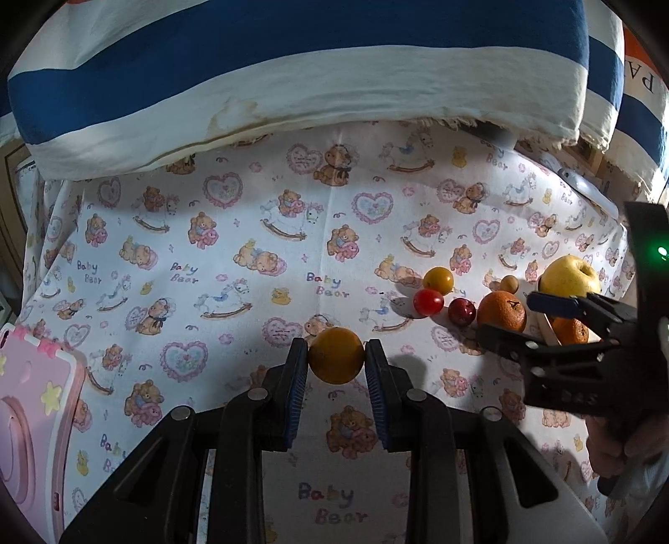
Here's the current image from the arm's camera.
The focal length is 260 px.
Which way the printed cloth at 184,274 moves to reach the small red fruit at 428,303, left or right in the image: right.
If the printed cloth at 184,274 were picked up and set down at the small orange fruit at 500,309, it would have traveled across the image to the right.
The smooth yellow-orange fruit at 335,355, when compared with the printed cloth at 184,274 in the photo, sits on the right.
Distance to the camera of the printed cloth at 184,274, compared with the smooth yellow-orange fruit at 335,355: farther.
the smooth yellow-orange fruit at 335,355 is the destination; in depth from the camera, the small orange fruit at 500,309 goes closer
the small red fruit at 428,303 is the destination; in depth from the camera, the smooth yellow-orange fruit at 335,355 goes farther
